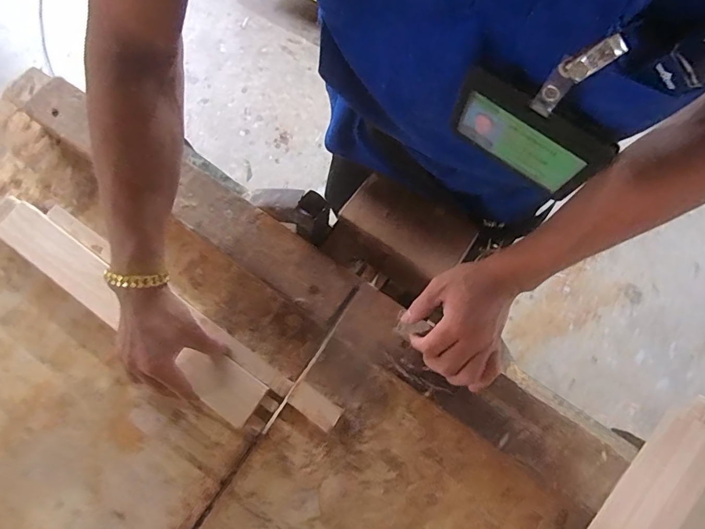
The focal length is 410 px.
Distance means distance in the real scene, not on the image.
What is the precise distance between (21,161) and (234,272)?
350mm

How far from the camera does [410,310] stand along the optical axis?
1.445 feet

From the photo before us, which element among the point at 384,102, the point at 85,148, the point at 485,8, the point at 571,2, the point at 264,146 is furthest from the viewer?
the point at 264,146

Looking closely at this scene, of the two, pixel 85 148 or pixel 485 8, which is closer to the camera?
pixel 485 8

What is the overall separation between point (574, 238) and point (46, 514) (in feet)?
2.003

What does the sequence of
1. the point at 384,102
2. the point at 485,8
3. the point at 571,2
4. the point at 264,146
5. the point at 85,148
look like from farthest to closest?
1. the point at 264,146
2. the point at 85,148
3. the point at 384,102
4. the point at 485,8
5. the point at 571,2

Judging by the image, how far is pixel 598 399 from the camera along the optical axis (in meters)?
1.177

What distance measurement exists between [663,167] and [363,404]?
1.195 ft

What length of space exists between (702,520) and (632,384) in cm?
102.9

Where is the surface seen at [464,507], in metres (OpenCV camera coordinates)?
(0.121, 0.264, 0.451)

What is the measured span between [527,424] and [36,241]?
607mm

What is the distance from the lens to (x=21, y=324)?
19.65 inches

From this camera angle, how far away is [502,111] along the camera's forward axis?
0.269 metres

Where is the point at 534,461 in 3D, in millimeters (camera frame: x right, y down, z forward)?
(184, 199, 423)

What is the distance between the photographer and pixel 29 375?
1.582ft

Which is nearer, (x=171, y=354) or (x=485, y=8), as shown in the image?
(x=485, y=8)

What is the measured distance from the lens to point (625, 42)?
193 mm

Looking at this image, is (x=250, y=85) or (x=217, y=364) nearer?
(x=217, y=364)

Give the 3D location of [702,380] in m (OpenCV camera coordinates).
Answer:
(0.995, 0.331, 1.204)

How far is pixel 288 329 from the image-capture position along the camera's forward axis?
50.0 centimetres

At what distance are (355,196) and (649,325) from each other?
1.206 m

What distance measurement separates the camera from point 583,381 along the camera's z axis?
1.201 meters

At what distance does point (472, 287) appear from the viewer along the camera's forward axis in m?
0.404
